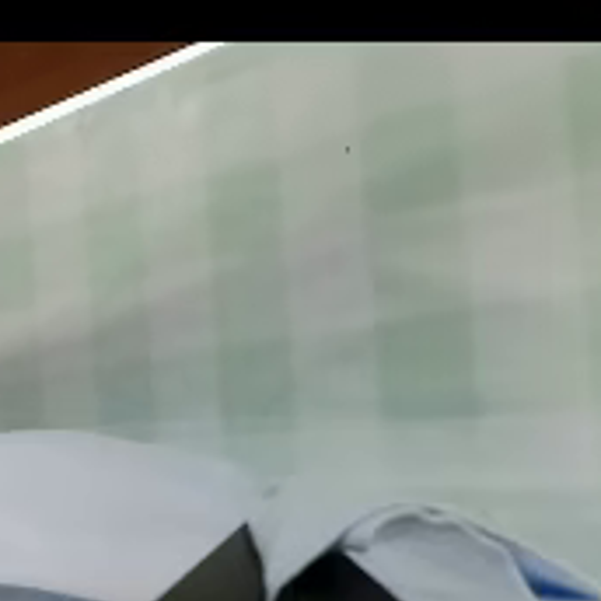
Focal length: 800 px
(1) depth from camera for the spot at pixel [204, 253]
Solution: 366 millimetres
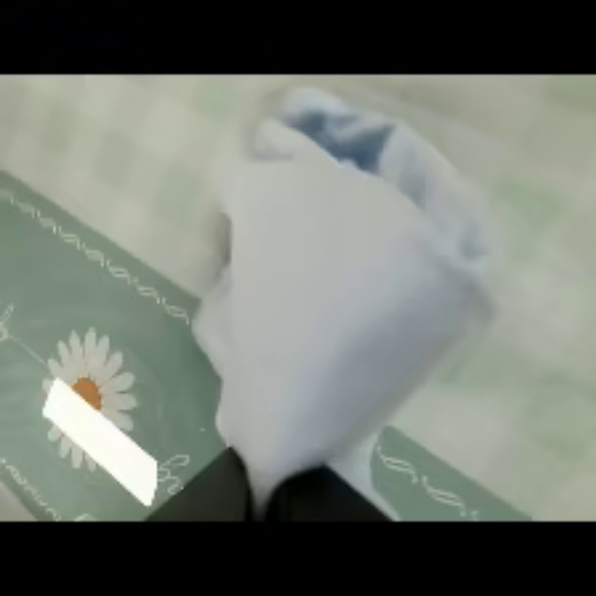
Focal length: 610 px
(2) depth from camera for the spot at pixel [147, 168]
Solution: 495 millimetres
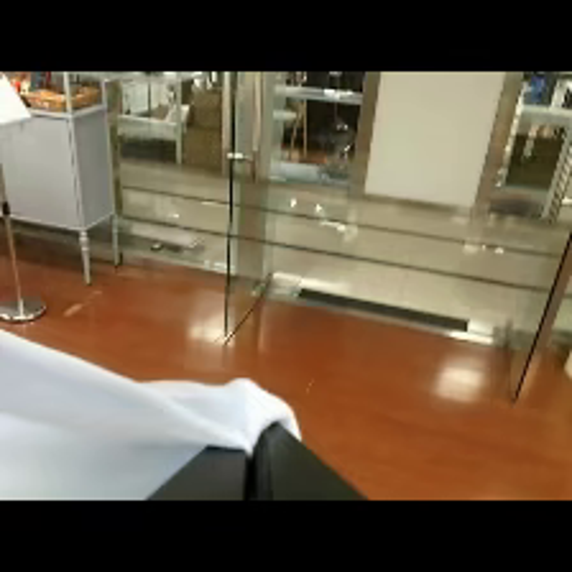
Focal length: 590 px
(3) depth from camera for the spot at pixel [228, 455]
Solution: 159 millimetres
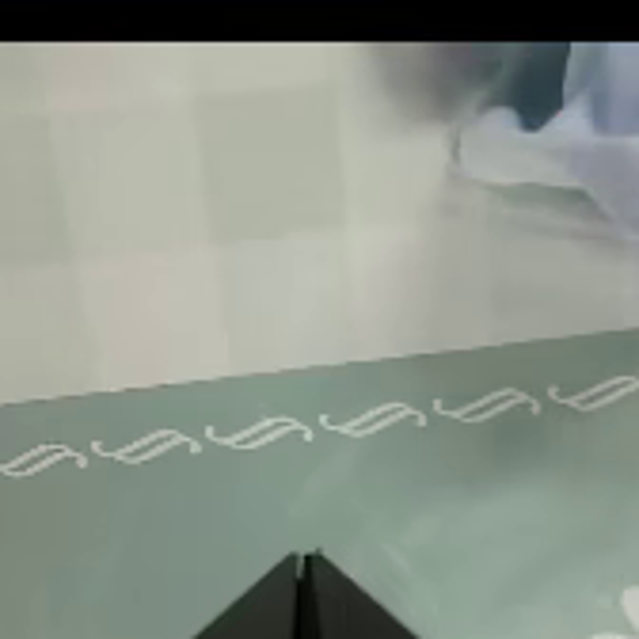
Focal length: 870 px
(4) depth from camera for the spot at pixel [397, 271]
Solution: 271 millimetres
